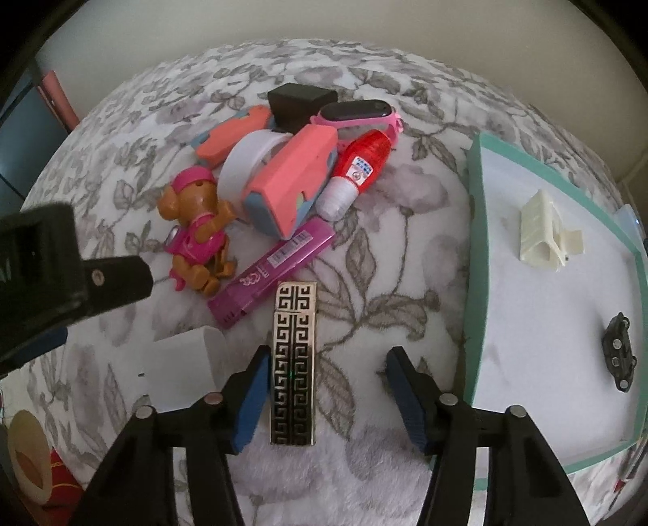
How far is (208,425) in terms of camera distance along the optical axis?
0.061m

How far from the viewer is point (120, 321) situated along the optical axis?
0.127 meters

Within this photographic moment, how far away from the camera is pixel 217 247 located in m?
0.126

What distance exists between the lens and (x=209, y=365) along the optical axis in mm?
95

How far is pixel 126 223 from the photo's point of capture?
15.2 centimetres

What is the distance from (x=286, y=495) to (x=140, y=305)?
5.73 inches

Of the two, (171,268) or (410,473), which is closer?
(410,473)

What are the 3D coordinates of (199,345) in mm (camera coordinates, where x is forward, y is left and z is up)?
(98, 57, -27)

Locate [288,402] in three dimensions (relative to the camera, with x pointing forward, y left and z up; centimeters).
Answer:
(10.1, 1.8, -5.2)

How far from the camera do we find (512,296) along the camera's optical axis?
12.6 cm

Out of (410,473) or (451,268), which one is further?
(451,268)

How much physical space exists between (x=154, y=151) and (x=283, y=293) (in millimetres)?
219

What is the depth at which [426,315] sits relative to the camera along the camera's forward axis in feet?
0.416

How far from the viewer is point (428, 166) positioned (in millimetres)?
161

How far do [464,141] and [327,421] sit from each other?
0.241 metres

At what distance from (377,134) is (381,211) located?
56 millimetres

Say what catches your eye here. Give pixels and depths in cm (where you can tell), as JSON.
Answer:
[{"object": "plain cream wall", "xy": [324, 20]}, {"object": "bed", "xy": [385, 283], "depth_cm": 13.3}, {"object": "patterned lighter", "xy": [293, 364], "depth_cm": 10.6}]

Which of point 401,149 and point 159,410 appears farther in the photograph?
point 401,149
